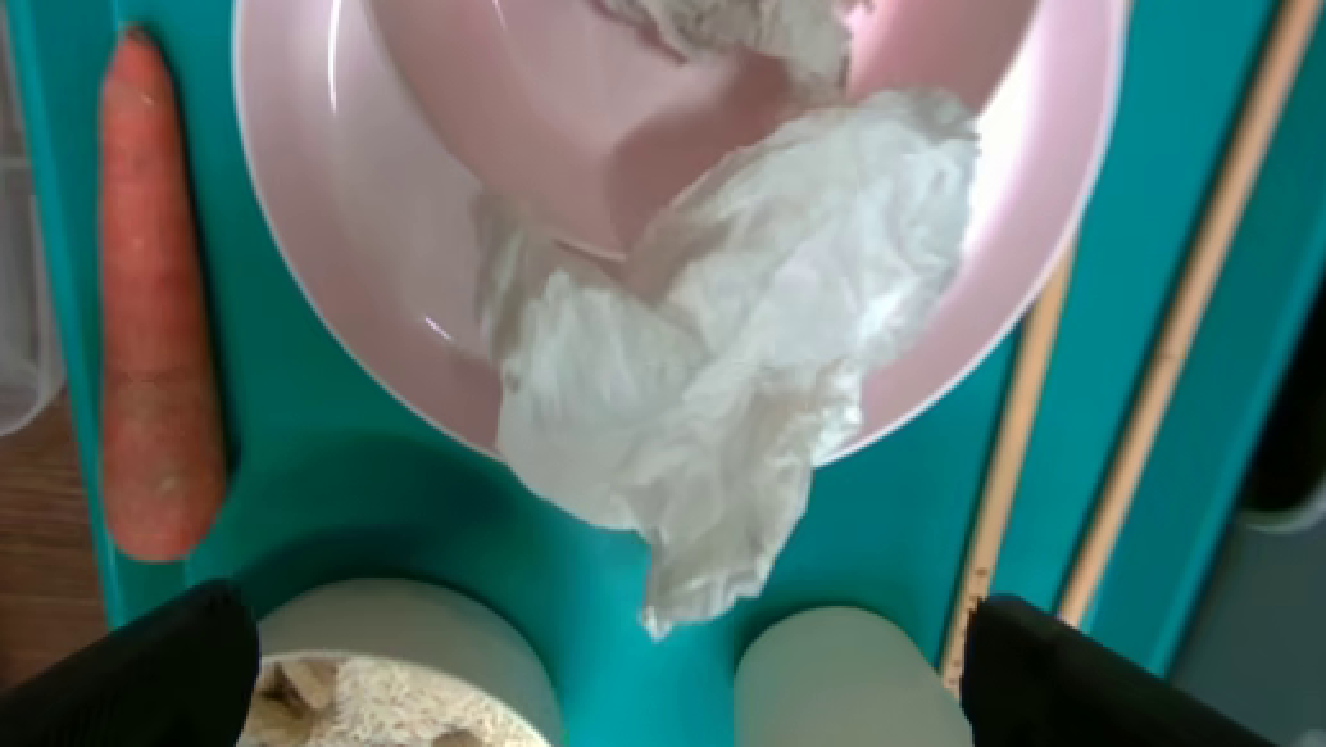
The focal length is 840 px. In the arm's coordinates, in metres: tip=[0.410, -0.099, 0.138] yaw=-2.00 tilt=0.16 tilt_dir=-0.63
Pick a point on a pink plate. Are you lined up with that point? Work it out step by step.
Pink plate: at (368, 191)
Where the gripper would land: (597, 429)
Error right in the image ≈ -0.053 m
Error up in the image ≈ 0.033 m
Image right, in the arm's axes = (cos(yaw), sin(yaw)) = (cos(-2.00), sin(-2.00)) = (-0.416, -0.909)
Image up, in the arm's axes = (-sin(yaw), cos(yaw)) = (0.909, -0.416)
Move = error right · image right + error up · image up = -0.053 · (-0.416, -0.909) + 0.033 · (0.909, -0.416) = (0.052, 0.034) m
Target = tip + move = (0.410, -0.099) + (0.052, 0.034) = (0.462, -0.065) m
Length of the move = √(0.052² + 0.034²) = 0.062 m
Lined up (within 0.02 m)? 0.062 ≥ 0.02, so no
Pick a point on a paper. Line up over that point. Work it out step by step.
Paper: at (688, 365)
Where the gripper would land: (597, 429)
Error right in the image ≈ 0.016 m
Error up in the image ≈ 0.014 m
Image right, in the arm's axes = (cos(yaw), sin(yaw)) = (cos(-2.00), sin(-2.00)) = (-0.416, -0.909)
Image up, in the arm's axes = (-sin(yaw), cos(yaw)) = (0.909, -0.416)
Move = error right · image right + error up · image up = 0.016 · (-0.416, -0.909) + 0.014 · (0.909, -0.416) = (0.006, -0.020) m
Target = tip + move = (0.410, -0.099) + (0.006, -0.020) = (0.416, -0.119) m
Length of the move = √(0.006² + (-0.020)²) = 0.021 m
Already lined up (within 0.02 m)? 0.021 ≥ 0.02, so no
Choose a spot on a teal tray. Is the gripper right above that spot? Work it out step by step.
Teal tray: at (362, 496)
Where the gripper would land: (597, 429)
Error right in the image ≈ -0.065 m
Error up in the image ≈ -0.055 m
Image right, in the arm's axes = (cos(yaw), sin(yaw)) = (cos(-2.00), sin(-2.00)) = (-0.416, -0.909)
Image up, in the arm's axes = (-sin(yaw), cos(yaw)) = (0.909, -0.416)
Move = error right · image right + error up · image up = -0.065 · (-0.416, -0.909) + (-0.055) · (0.909, -0.416) = (-0.023, 0.082) m
Target = tip + move = (0.410, -0.099) + (-0.023, 0.082) = (0.387, -0.017) m
Length of the move = √((-0.023)² + 0.082²) = 0.085 m
Lined up (within 0.02 m)? 0.085 ≥ 0.02, so no
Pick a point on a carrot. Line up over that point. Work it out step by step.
Carrot: at (162, 427)
Where the gripper would land: (597, 429)
Error right in the image ≈ -0.103 m
Error up in the image ≈ -0.022 m
Image right, in the arm's axes = (cos(yaw), sin(yaw)) = (cos(-2.00), sin(-2.00)) = (-0.416, -0.909)
Image up, in the arm's axes = (-sin(yaw), cos(yaw)) = (0.909, -0.416)
Move = error right · image right + error up · image up = -0.103 · (-0.416, -0.909) + (-0.022) · (0.909, -0.416) = (0.023, 0.103) m
Target = tip + move = (0.410, -0.099) + (0.023, 0.103) = (0.433, 0.004) m
Length of the move = √(0.023² + 0.103²) = 0.106 m
Already lined up (within 0.02 m)? 0.106 ≥ 0.02, so no
